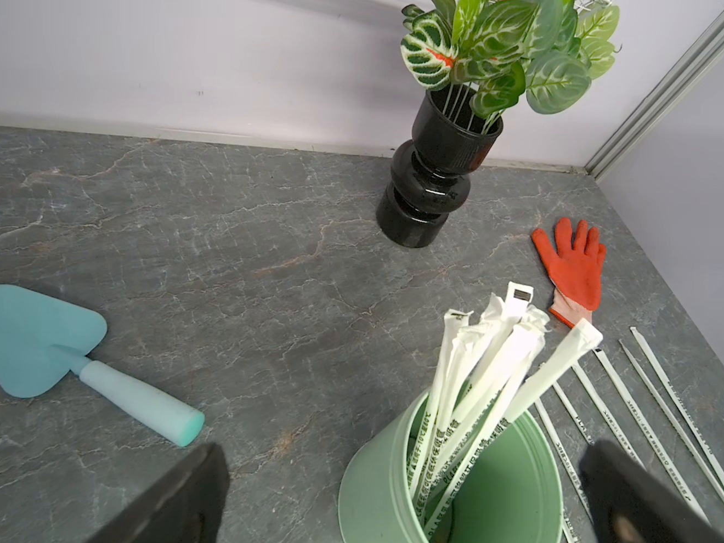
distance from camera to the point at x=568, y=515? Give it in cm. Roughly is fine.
37
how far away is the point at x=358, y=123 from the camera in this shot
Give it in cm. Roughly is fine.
56
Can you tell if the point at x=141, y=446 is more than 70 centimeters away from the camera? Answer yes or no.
No.
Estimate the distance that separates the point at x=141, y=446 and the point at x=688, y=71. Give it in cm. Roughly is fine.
93
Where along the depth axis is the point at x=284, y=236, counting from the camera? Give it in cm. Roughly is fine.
46
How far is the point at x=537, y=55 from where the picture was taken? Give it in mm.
304
